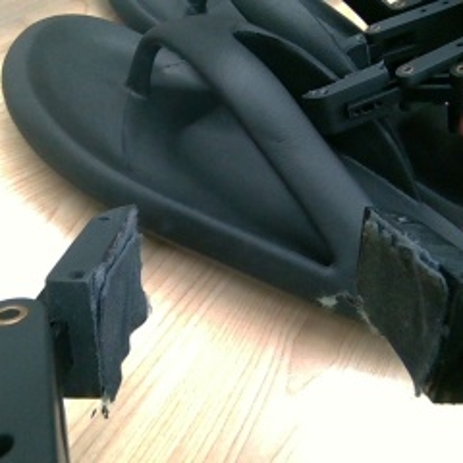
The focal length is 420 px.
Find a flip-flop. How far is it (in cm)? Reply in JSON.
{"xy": [161, 118], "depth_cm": 18.9}
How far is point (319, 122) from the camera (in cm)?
19.7
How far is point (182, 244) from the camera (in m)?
0.182
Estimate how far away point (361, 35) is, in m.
0.217
